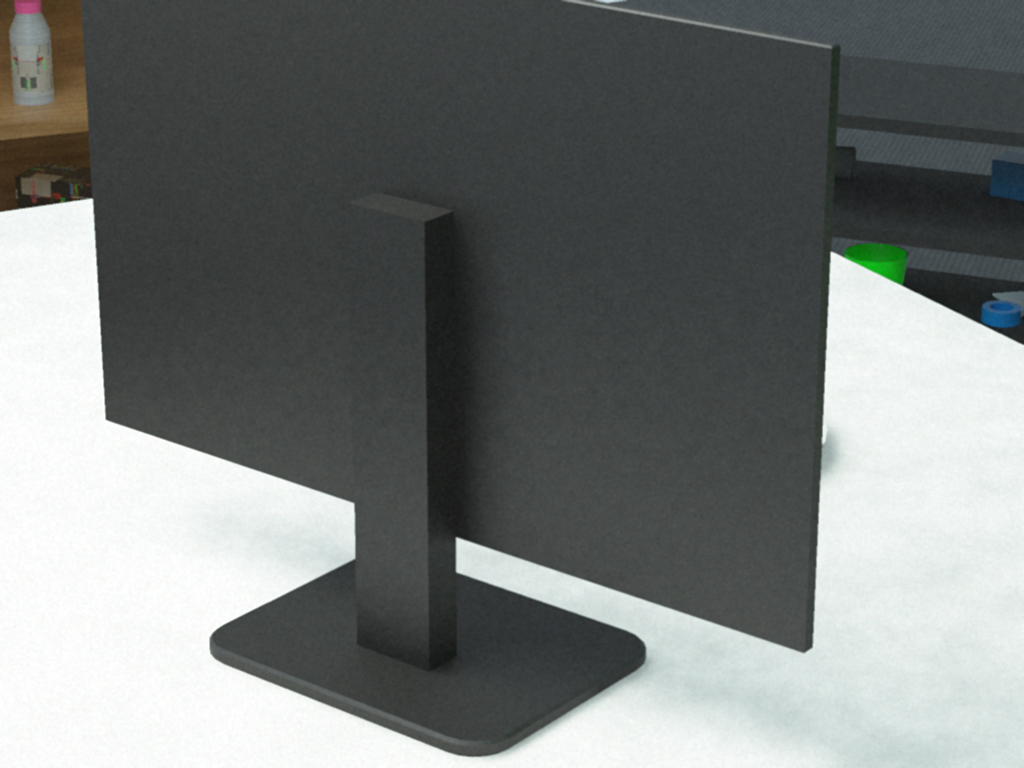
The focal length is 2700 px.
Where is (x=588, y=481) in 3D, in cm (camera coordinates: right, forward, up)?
(4.1, 146.2, -5.3)

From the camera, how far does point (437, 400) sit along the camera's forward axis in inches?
58.76

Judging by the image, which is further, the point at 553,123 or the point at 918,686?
the point at 918,686

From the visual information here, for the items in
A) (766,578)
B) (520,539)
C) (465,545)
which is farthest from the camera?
(465,545)

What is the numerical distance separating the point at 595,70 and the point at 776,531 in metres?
0.25

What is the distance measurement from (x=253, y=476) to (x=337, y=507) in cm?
8.0

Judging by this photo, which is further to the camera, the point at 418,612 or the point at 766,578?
the point at 418,612

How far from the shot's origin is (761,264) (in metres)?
1.35

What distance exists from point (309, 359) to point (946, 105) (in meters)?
2.00

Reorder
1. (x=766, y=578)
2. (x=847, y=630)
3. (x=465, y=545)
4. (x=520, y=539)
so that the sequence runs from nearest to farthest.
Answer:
(x=766, y=578), (x=520, y=539), (x=847, y=630), (x=465, y=545)

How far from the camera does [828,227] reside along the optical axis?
1322 mm

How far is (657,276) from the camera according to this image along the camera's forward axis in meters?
1.39

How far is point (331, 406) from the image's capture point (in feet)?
5.16

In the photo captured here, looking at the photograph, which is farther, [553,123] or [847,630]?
[847,630]

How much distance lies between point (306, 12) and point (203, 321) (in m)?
0.22

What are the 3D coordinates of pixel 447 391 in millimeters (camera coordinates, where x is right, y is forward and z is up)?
(-36, 1498, -4)

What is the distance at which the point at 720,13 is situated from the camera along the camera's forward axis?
278.92 inches

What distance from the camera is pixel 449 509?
152.5cm

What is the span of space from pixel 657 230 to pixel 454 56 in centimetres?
15.1

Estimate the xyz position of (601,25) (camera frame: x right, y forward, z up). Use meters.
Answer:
(0.045, 1.369, 0.182)

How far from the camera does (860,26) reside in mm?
6952

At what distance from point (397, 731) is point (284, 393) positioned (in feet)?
0.73

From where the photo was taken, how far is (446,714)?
1497mm
